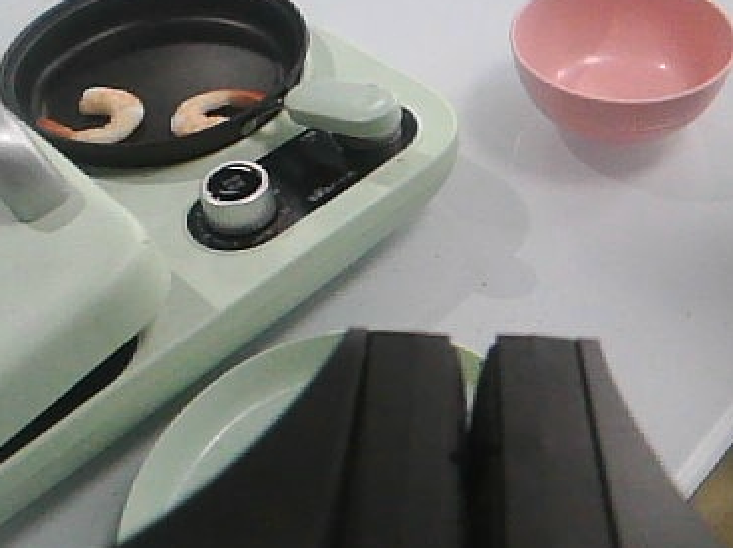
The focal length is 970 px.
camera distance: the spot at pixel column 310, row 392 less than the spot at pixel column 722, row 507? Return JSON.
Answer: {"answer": true}
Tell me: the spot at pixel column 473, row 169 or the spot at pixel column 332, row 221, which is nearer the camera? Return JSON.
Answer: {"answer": "spot at pixel column 332, row 221"}
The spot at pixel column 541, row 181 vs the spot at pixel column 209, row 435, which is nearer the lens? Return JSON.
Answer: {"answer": "spot at pixel column 209, row 435"}
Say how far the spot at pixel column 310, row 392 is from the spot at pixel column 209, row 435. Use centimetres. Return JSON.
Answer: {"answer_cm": 36.6}
